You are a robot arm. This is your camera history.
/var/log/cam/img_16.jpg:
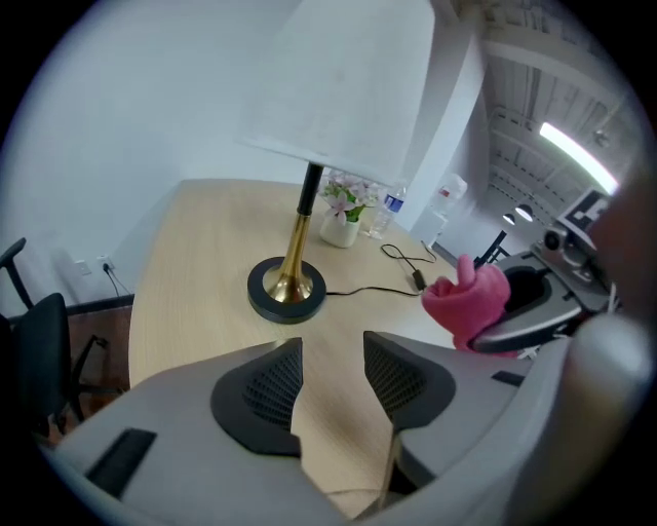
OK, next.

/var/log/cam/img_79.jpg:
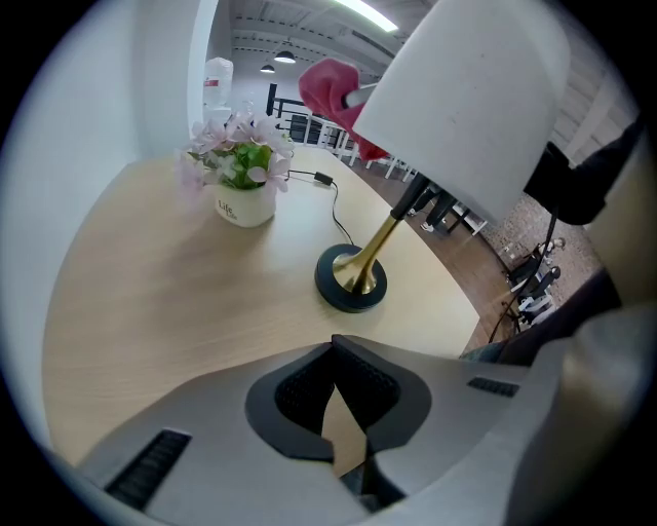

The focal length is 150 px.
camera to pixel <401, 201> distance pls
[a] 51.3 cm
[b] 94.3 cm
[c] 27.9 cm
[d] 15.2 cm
d

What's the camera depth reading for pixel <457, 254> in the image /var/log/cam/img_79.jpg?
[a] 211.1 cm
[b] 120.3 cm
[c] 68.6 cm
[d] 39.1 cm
a

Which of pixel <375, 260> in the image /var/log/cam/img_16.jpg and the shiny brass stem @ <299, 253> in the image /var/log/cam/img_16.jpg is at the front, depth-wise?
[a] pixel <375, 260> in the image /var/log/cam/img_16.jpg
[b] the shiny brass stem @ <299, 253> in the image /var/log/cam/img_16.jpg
b

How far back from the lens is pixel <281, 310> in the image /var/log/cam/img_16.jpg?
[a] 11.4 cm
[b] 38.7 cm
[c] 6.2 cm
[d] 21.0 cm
d

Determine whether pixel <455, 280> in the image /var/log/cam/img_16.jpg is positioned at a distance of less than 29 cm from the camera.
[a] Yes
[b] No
b

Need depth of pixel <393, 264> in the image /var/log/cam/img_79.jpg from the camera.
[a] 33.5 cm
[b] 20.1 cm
a

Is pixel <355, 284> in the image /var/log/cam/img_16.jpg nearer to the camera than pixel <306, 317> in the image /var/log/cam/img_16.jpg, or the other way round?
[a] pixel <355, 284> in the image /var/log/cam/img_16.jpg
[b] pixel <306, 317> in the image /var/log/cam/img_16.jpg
b

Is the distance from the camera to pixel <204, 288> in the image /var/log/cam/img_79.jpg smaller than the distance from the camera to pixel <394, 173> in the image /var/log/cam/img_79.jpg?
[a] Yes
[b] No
a

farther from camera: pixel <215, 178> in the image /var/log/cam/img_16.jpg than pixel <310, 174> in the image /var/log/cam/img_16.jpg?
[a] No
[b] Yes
b

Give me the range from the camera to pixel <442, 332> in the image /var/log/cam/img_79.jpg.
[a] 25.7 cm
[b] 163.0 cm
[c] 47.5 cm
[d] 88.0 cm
a

